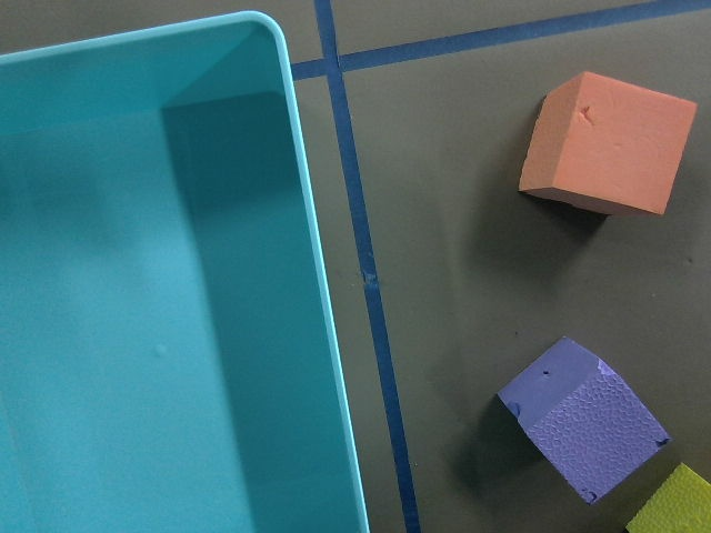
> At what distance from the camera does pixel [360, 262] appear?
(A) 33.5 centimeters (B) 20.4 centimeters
A
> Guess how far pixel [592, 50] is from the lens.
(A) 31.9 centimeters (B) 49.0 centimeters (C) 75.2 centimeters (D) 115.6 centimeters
A
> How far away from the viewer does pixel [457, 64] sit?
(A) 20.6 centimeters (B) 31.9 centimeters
B
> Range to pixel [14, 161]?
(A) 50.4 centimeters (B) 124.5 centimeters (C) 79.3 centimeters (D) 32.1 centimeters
D
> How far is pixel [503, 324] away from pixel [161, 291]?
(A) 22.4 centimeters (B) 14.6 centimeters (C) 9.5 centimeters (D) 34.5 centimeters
A
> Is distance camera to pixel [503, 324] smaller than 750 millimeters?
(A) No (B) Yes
B
